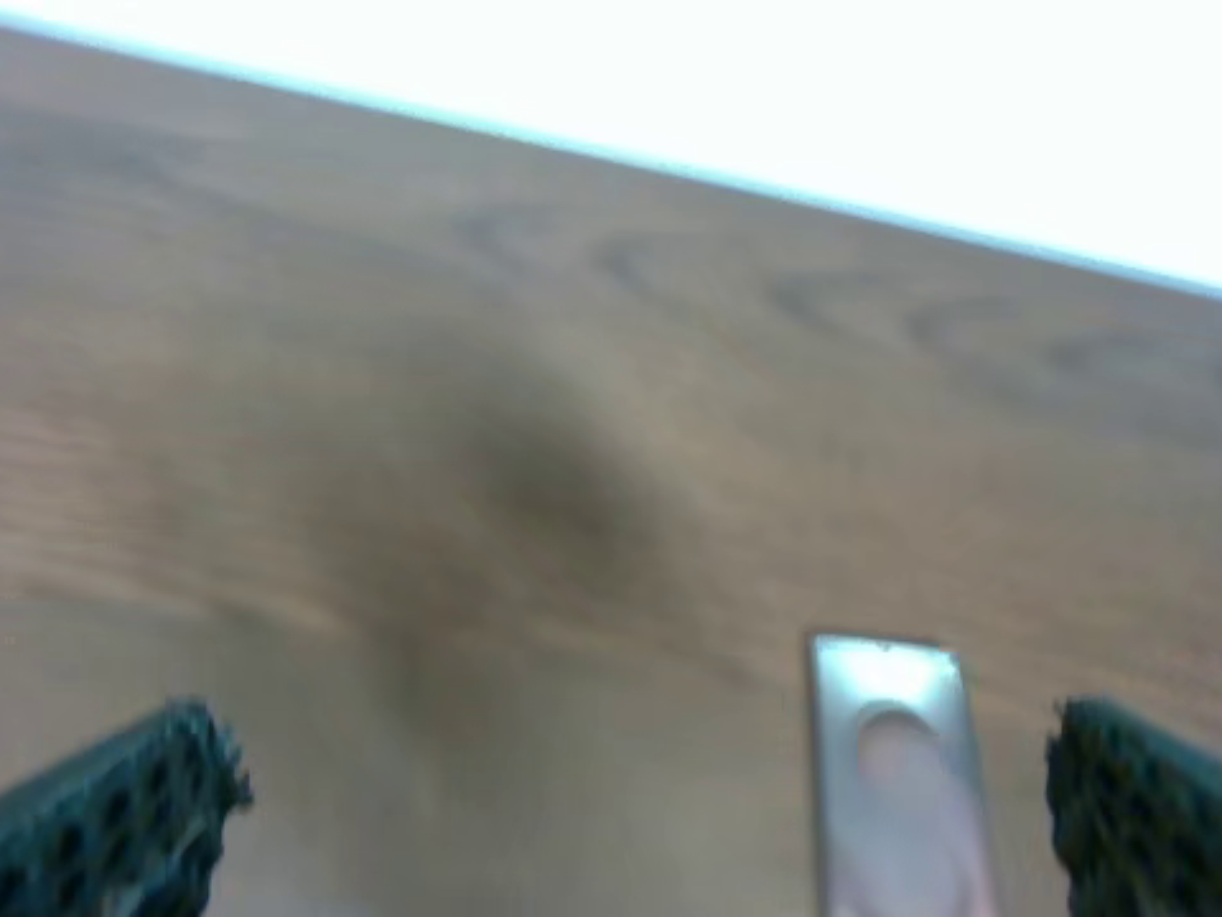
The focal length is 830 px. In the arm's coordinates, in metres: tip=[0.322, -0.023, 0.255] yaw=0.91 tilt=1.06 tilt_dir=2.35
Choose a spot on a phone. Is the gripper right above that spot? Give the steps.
Phone: pixel (905, 839)
Spot straight below the gripper: below the image
Gap right in the image ≈ 0.186 m
Gap up in the image ≈ 0.037 m
Image right, in the arm's axes = (cos(yaw), sin(yaw)) = (cos(0.91), sin(0.91)) = (0.614, 0.790)
Image up, in the arm's axes = (-sin(yaw), cos(yaw)) = (-0.790, 0.614)
Move = gap right · image right + gap up · image up = 0.186 · (0.614, 0.790) + 0.037 · (-0.790, 0.614) = (0.085, 0.170) m
New position = tip + move = (0.322, -0.023) + (0.085, 0.170) = (0.407, 0.147) m
Distance to move = √(0.085² + 0.170²) = 0.190 m
Lined up (within 0.02 m)? 0.190 ≥ 0.02, so no
